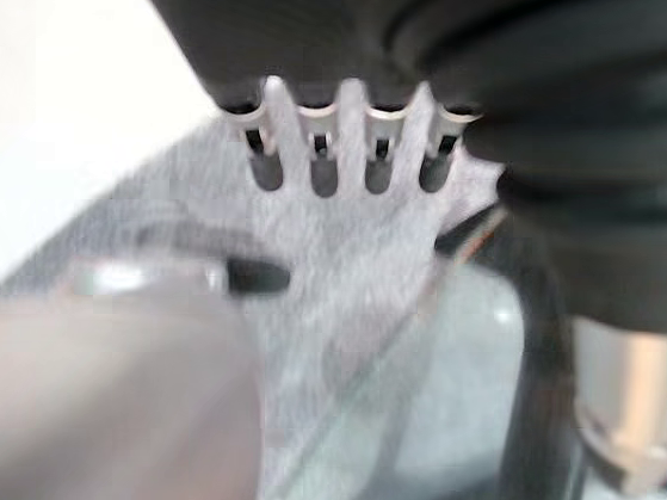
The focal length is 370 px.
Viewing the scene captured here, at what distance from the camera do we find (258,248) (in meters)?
0.636

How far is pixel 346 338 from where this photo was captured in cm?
66.8

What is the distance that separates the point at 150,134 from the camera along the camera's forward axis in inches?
23.68

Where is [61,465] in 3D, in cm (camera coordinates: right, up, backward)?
(-10.3, -8.2, -14.0)

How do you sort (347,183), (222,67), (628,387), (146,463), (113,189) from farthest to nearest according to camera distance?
1. (347,183)
2. (113,189)
3. (146,463)
4. (628,387)
5. (222,67)

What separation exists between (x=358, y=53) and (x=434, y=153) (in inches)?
2.46

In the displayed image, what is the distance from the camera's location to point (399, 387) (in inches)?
27.10

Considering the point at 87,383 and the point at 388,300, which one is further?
the point at 388,300

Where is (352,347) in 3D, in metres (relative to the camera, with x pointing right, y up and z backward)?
(0.035, -0.181, -0.670)

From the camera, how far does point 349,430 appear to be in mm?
663

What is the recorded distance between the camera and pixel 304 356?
648 mm

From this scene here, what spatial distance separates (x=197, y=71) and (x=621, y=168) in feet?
0.263

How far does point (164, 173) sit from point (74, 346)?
1.566ft

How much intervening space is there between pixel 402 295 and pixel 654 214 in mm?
661

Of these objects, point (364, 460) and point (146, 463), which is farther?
point (364, 460)

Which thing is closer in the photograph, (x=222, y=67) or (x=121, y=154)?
(x=222, y=67)

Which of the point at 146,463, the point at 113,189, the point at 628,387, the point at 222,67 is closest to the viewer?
the point at 222,67

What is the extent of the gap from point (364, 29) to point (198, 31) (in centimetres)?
3.1

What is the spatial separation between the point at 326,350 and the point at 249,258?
0.210 meters

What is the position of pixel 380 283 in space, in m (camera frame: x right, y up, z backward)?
(0.087, -0.064, -0.689)

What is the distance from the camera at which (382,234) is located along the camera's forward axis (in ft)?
2.275

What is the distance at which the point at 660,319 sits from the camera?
0.093m

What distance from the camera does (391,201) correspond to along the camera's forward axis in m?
0.699
